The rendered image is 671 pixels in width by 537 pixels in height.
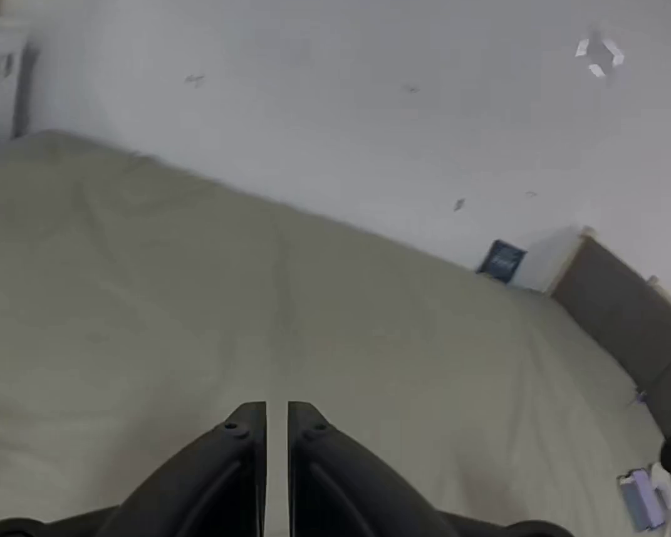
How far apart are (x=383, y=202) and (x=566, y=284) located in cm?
81.8

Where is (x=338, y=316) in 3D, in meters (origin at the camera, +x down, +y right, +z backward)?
(0.085, 0.007, -0.635)

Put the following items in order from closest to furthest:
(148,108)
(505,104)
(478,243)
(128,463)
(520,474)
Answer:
(128,463) → (520,474) → (148,108) → (505,104) → (478,243)

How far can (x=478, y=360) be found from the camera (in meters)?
0.697

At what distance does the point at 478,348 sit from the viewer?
74.1 cm

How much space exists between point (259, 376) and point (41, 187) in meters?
0.597

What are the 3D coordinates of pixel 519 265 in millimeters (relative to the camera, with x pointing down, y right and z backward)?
(-3, 773, -1382)

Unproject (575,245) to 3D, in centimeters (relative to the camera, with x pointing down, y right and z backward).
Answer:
(-8.1, 99.1, -126.9)

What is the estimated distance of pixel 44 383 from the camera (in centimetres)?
28.0

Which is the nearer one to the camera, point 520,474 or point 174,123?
point 520,474

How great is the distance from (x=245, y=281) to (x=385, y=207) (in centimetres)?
70.9

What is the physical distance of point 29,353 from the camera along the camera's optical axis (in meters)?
0.294

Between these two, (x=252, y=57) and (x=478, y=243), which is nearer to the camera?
(x=252, y=57)

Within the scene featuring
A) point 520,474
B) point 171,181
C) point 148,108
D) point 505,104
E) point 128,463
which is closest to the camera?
point 128,463

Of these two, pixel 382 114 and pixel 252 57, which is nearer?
pixel 252 57

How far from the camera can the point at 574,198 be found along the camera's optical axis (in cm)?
126.3

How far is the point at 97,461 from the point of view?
25.3 centimetres

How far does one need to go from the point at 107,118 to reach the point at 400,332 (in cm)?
107.8

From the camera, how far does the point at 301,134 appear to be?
104.2cm

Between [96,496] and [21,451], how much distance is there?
0.085 meters

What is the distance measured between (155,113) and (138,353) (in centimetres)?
88.1

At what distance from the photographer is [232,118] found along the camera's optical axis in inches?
38.95

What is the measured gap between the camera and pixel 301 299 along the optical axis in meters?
0.628
